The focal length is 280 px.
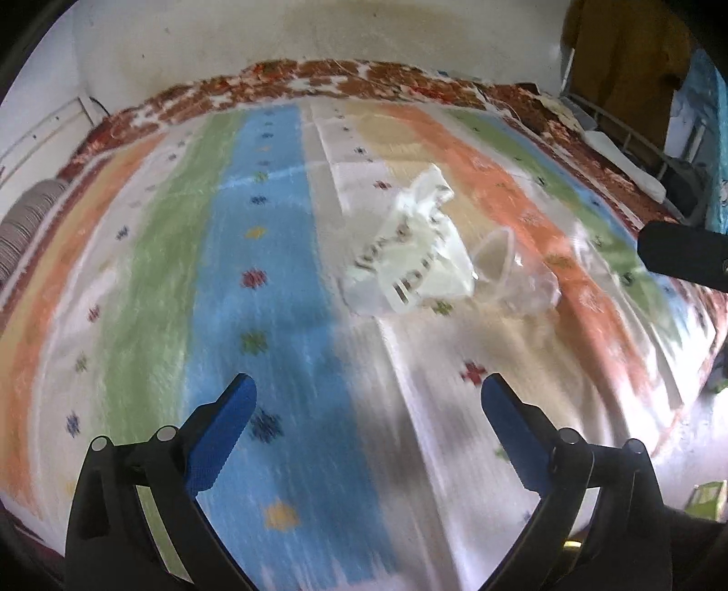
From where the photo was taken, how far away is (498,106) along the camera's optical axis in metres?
0.726

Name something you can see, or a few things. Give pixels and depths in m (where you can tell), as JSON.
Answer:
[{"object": "clear crushed plastic cup", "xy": [514, 273]}, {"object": "crumpled white printed plastic wrapper", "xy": [407, 255], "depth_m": 0.190}, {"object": "striped multicoloured woven spread", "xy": [273, 296], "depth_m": 0.209}]

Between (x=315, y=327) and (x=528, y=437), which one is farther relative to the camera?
(x=315, y=327)

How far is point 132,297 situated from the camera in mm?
194

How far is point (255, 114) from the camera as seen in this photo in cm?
49.2

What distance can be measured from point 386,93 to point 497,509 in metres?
0.918

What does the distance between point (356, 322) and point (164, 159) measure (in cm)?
49.0

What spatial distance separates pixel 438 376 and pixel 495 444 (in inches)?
2.44

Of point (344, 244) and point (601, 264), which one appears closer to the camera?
point (344, 244)

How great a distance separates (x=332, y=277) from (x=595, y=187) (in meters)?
0.687

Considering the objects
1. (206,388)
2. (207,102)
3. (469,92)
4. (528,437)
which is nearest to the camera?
(528,437)

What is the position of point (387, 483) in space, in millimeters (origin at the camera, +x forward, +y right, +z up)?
(136, 11, -105)

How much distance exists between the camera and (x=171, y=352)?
0.559 feet

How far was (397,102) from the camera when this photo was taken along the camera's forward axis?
624 millimetres

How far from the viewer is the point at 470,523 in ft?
0.386

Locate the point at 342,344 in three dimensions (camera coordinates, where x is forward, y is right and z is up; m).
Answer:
(0.189, -0.017, -0.030)

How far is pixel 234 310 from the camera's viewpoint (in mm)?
198

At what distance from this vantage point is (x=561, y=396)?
16.9 centimetres
